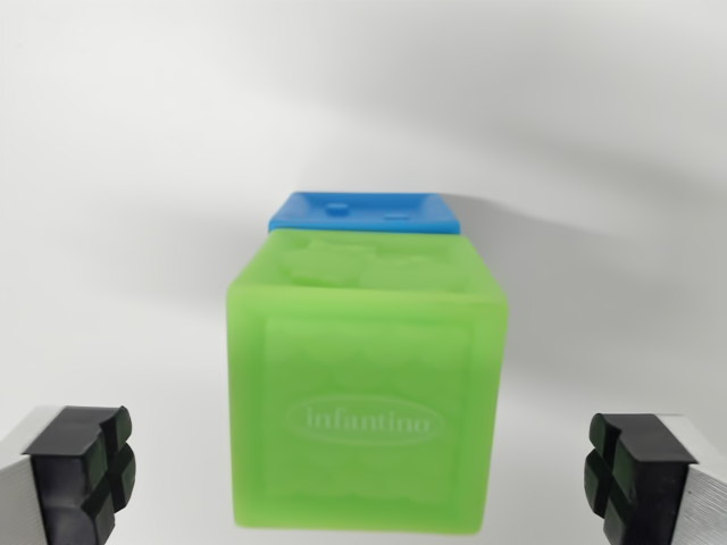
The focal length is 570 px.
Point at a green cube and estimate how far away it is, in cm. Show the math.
Pixel: (367, 335)
Edge pixels: (229, 376), (497, 385)
Span in the image = sqrt((497 - 229)^2 + (385 - 376)^2) = 268 px
True span: about 5.3 cm
Depth = focal length * true span / span in the image = 570 * 5.3 / 268 = 11.3 cm
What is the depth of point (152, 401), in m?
0.23
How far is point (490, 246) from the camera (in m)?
0.21
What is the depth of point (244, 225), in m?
0.21
